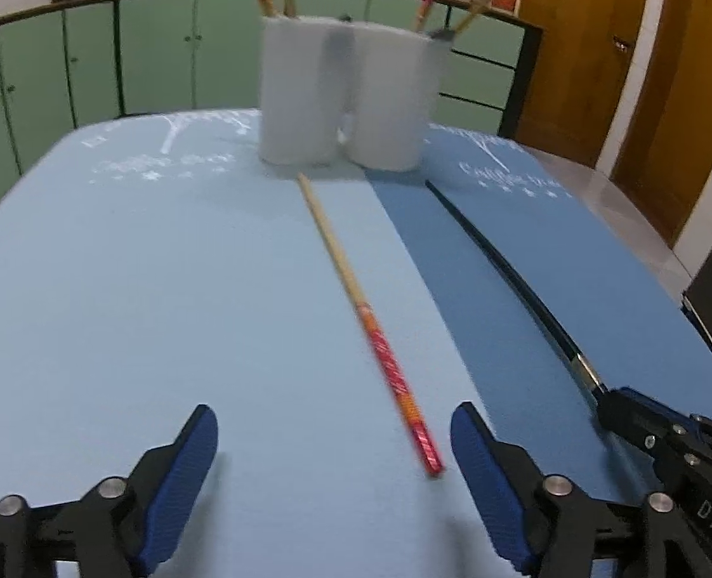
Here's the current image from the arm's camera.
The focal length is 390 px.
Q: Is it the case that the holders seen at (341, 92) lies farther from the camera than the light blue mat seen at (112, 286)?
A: Yes
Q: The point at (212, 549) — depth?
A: About 9.9 centimeters
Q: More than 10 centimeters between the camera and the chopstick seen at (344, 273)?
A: Yes
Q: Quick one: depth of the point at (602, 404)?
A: About 15.4 centimeters
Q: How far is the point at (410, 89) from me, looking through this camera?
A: About 28.1 centimeters
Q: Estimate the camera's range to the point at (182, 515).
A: About 7.5 centimeters
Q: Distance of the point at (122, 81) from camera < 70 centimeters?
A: No
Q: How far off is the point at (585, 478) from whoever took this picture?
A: About 13.6 centimeters
